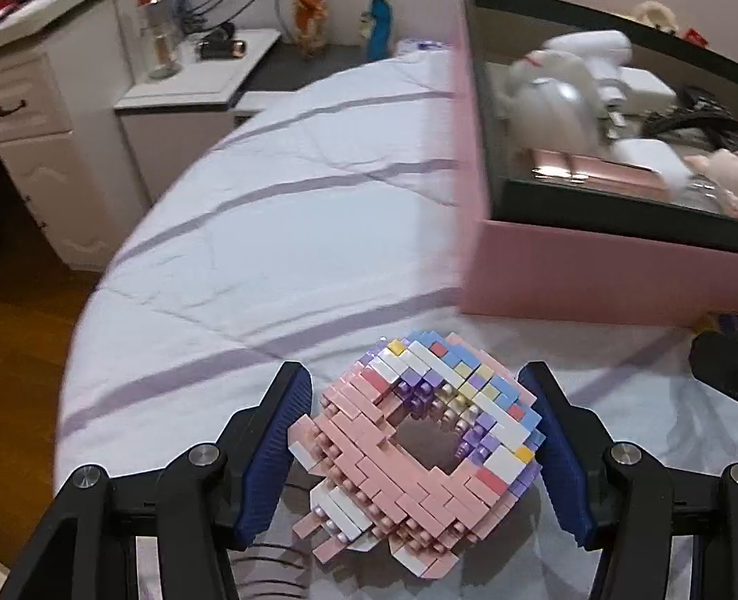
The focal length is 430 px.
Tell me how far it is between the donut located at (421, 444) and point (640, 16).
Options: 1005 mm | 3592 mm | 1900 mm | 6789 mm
1005 mm
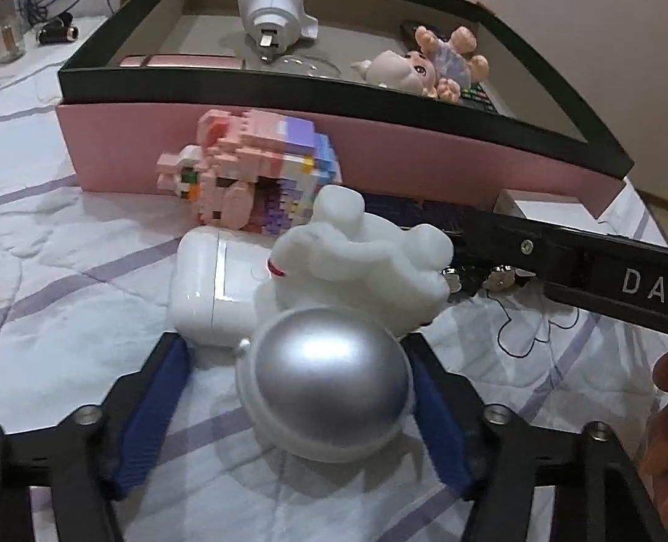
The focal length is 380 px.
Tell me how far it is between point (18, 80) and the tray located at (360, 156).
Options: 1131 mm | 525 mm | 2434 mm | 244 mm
244 mm
